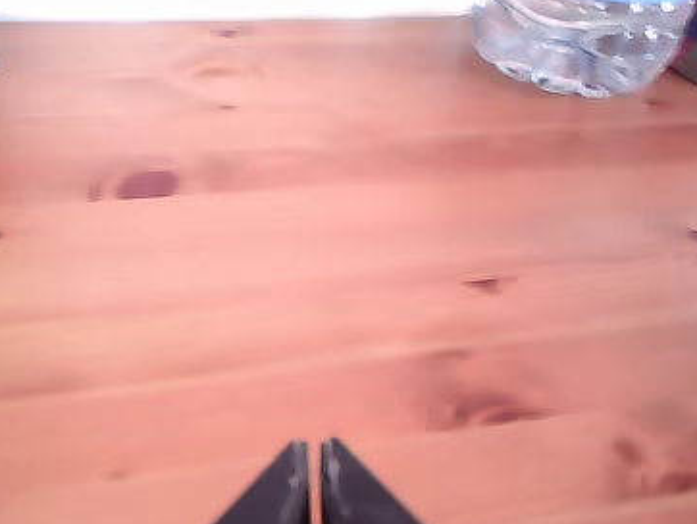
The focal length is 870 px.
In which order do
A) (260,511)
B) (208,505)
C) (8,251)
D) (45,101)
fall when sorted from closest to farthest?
1. (260,511)
2. (208,505)
3. (8,251)
4. (45,101)

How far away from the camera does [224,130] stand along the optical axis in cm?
54.1

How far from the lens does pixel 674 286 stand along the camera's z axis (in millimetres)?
475

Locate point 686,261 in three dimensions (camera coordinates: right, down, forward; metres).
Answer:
(0.184, 0.000, 0.495)

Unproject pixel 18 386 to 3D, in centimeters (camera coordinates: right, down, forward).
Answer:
(-13.7, 5.2, 35.1)

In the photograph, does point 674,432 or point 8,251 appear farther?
point 8,251

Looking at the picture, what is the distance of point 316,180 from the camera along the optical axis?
0.510 m

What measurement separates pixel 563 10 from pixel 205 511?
430 mm

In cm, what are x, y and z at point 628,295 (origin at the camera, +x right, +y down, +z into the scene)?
(14.3, 1.8, 46.2)

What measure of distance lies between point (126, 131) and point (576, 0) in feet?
1.008

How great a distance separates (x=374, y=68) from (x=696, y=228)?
0.247 m

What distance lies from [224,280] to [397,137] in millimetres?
188

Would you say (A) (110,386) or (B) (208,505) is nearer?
(B) (208,505)

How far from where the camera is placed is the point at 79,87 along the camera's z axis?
56.0cm

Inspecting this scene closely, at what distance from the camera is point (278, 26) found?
2.219 ft

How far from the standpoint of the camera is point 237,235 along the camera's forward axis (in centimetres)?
45.5

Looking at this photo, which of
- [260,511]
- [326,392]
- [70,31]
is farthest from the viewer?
[70,31]

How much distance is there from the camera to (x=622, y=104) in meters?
0.640

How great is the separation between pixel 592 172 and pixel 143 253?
0.289 meters

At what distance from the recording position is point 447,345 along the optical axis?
16.19 inches

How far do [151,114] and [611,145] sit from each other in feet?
0.987

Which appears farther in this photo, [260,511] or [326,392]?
[326,392]

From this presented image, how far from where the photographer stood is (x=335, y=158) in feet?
1.742
